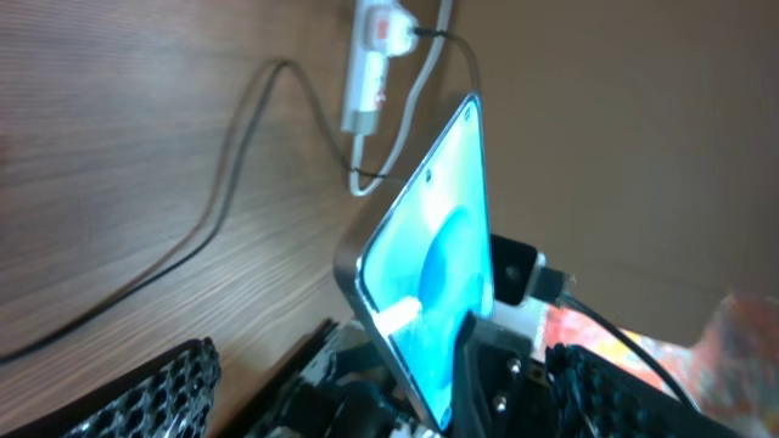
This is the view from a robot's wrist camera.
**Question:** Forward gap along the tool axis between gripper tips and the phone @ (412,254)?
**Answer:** 0.020 m more.

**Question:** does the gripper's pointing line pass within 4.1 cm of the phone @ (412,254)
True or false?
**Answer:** True.

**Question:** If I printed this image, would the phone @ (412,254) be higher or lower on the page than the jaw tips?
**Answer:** The phone @ (412,254) is higher in the image.

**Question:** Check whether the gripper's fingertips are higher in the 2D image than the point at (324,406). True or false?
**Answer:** True.

